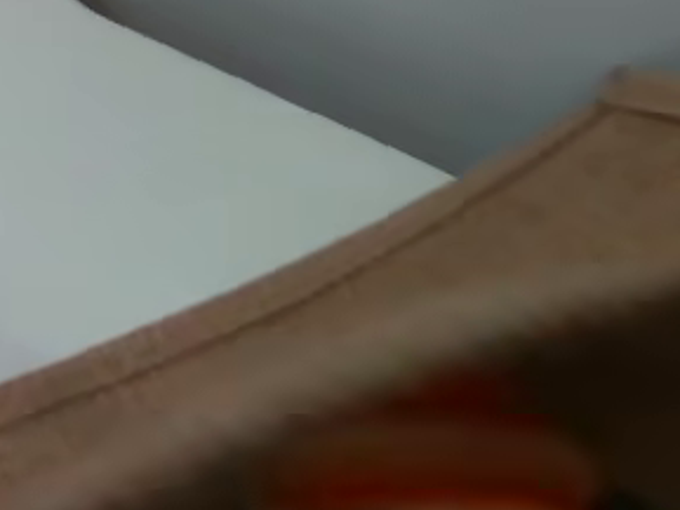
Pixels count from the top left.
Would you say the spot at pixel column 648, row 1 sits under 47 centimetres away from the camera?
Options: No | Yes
Yes
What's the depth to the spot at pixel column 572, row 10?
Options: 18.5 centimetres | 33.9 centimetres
33.9 centimetres
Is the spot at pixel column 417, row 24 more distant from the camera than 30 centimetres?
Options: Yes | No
Yes
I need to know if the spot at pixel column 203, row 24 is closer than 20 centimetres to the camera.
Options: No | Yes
No
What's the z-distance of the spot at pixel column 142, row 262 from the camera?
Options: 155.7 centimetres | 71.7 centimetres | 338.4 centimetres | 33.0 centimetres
33.0 centimetres
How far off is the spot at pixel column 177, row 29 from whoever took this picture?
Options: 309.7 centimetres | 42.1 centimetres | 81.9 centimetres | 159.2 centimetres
42.1 centimetres
